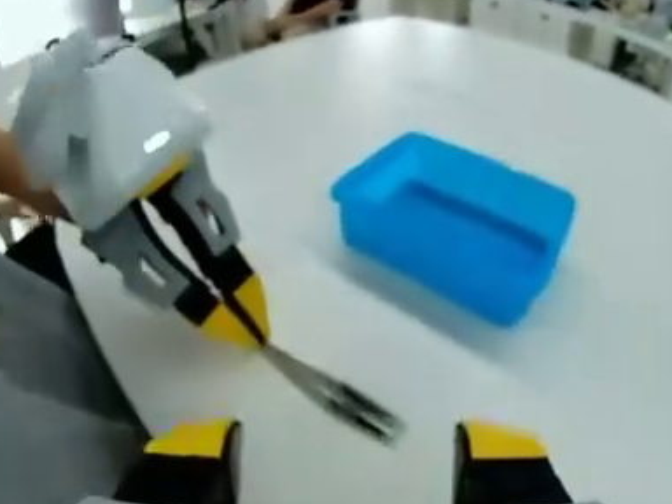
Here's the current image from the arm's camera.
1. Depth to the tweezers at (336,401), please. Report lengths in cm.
21.7 centimetres
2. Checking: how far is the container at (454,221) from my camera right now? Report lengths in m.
0.322 metres
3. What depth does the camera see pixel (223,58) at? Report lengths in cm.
205.9 centimetres
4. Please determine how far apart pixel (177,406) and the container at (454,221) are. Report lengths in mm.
269 millimetres
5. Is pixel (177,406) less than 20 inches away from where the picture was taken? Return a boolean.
true
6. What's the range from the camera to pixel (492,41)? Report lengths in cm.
83.6 centimetres
